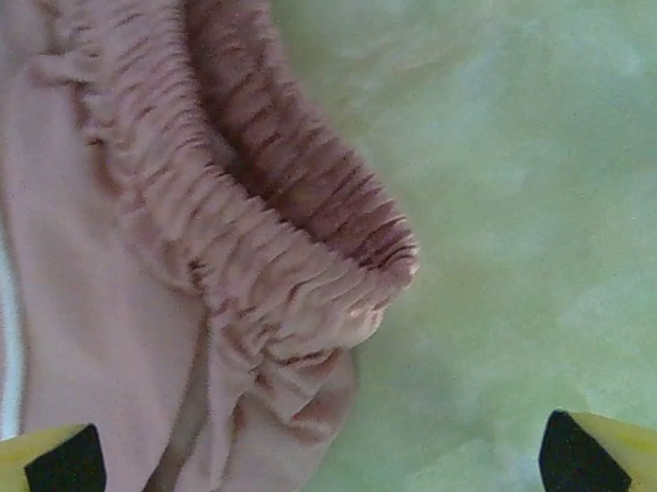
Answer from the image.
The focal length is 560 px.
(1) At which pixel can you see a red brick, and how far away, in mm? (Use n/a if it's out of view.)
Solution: n/a
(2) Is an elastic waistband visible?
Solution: Yes
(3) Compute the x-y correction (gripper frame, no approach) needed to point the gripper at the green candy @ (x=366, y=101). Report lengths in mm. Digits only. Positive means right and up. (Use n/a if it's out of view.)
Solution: n/a
